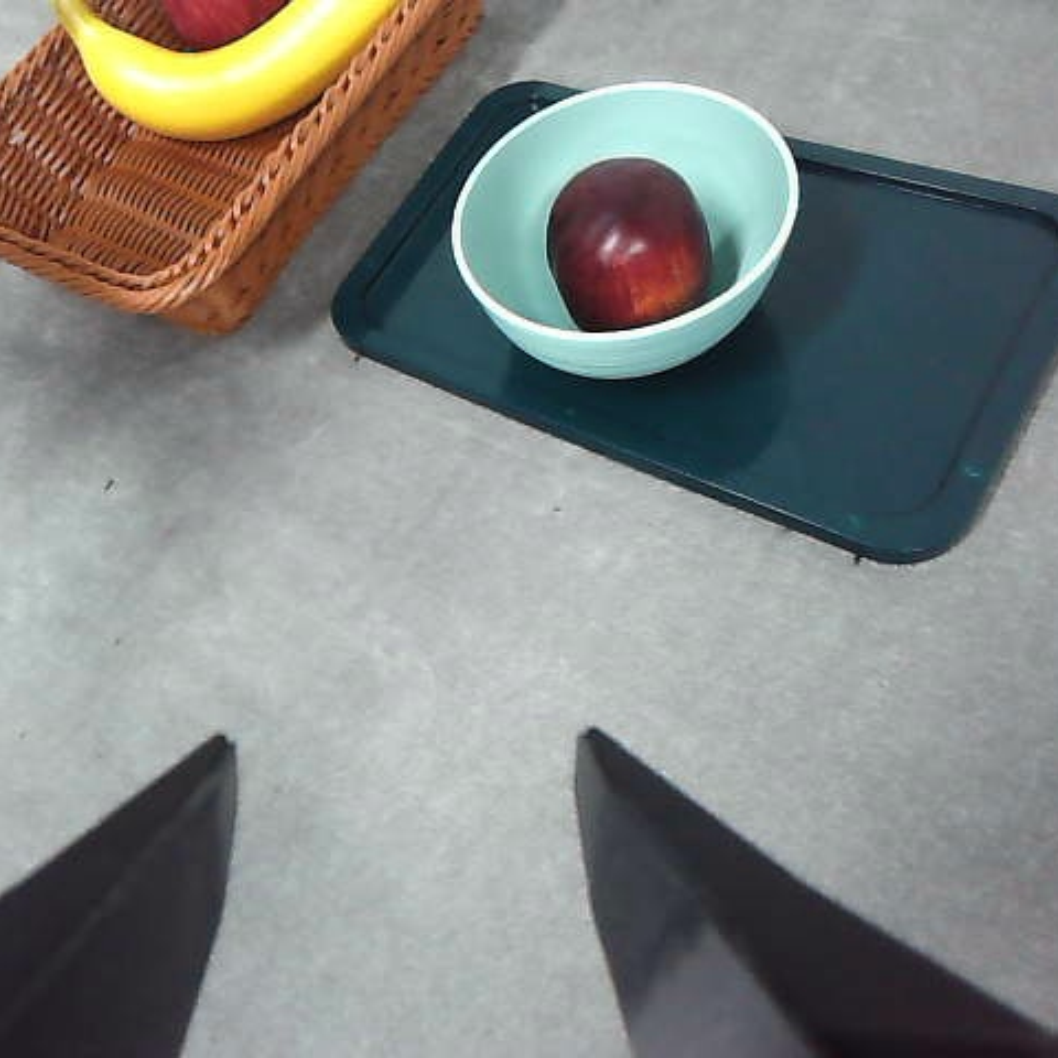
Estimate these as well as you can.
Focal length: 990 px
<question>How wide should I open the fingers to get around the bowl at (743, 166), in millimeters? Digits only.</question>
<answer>119</answer>
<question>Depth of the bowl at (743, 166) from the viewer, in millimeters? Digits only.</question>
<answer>363</answer>
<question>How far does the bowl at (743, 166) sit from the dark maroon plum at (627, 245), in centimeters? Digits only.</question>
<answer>5.9</answer>
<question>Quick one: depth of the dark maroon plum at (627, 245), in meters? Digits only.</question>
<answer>0.347</answer>
